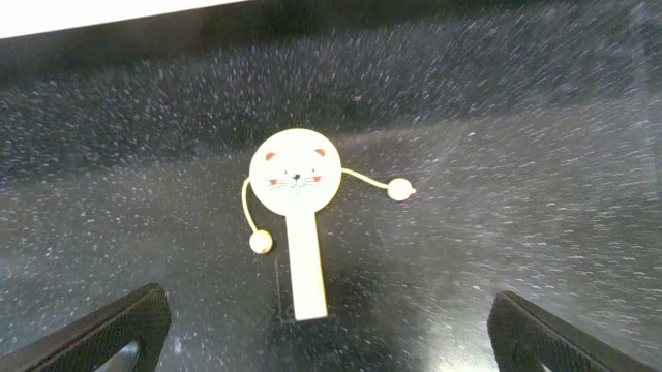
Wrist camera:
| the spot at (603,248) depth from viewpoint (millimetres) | 171 |
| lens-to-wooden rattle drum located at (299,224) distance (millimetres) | 175 |
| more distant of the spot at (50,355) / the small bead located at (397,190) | small bead located at (397,190) |
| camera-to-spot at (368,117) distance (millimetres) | 201 |
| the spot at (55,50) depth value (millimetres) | 225 |
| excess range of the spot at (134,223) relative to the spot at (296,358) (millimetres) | 25 |
